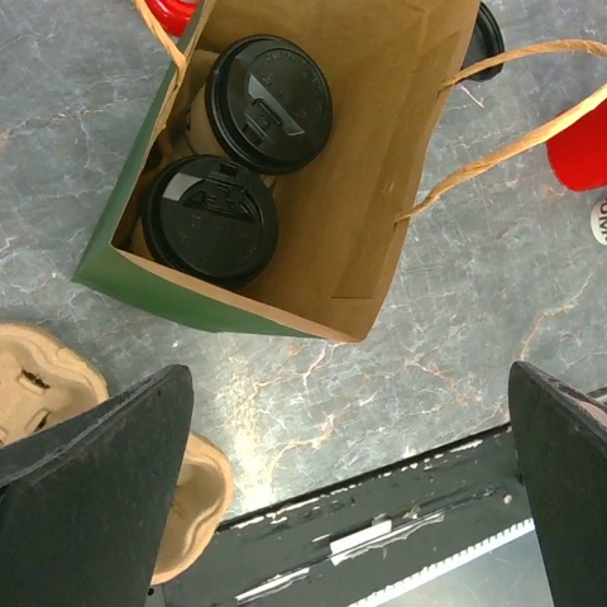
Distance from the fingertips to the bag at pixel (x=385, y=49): 0.271 meters.
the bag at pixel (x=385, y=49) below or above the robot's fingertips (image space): Above.
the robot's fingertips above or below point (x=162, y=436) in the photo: Above.
